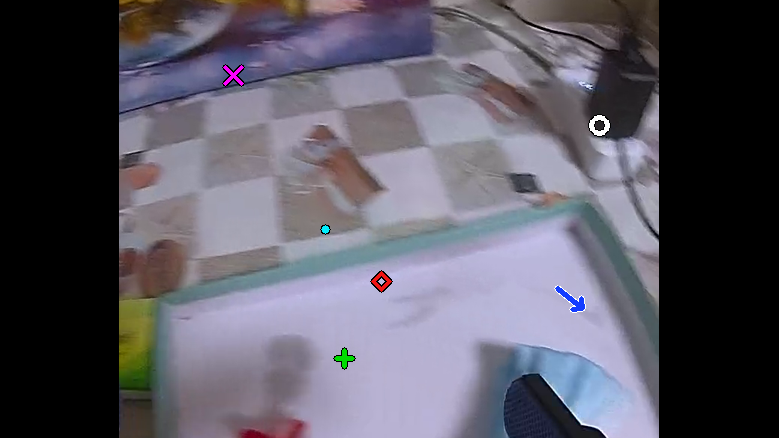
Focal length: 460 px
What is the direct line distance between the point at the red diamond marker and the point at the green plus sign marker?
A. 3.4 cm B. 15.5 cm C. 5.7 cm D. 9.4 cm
C

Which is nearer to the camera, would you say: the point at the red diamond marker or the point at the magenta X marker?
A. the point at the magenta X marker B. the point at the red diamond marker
B

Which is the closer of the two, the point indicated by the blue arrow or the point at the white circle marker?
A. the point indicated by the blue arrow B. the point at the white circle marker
A

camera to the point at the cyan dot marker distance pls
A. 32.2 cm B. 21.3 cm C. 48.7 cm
A

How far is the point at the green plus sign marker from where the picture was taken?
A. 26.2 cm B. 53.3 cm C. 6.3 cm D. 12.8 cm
A

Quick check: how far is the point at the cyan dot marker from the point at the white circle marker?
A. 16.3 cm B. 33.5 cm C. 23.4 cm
C

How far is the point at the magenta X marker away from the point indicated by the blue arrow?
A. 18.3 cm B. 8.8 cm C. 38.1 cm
C

